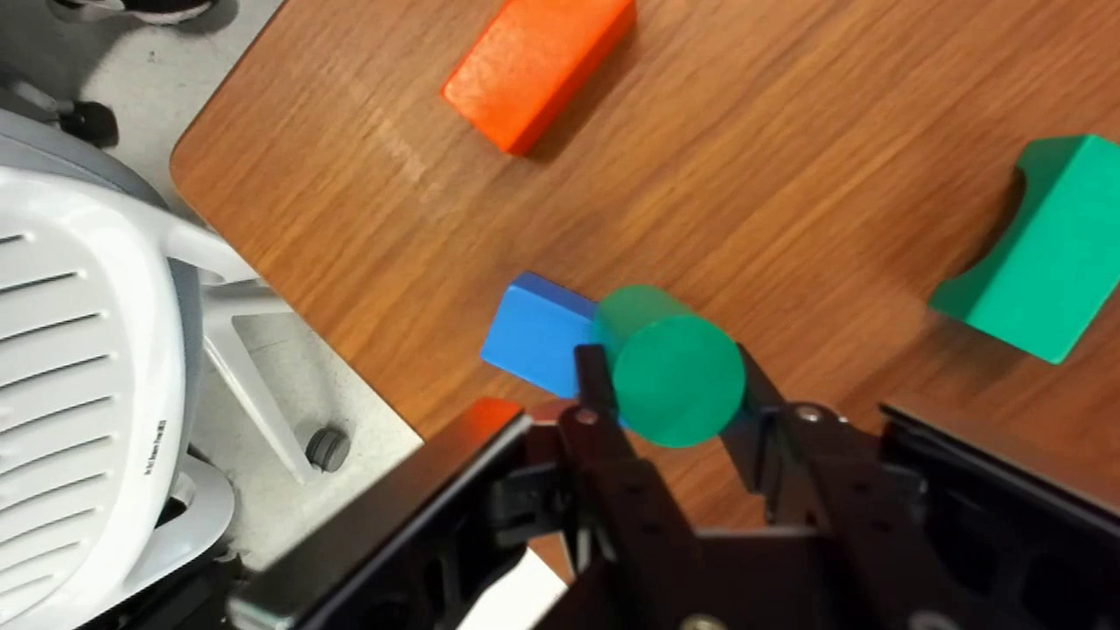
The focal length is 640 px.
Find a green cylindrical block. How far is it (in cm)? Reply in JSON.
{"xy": [678, 374], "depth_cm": 14.8}
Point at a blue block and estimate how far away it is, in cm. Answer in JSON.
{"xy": [542, 320], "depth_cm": 20.1}
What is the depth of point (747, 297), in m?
0.221
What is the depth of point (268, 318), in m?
1.089
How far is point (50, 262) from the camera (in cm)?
49.8
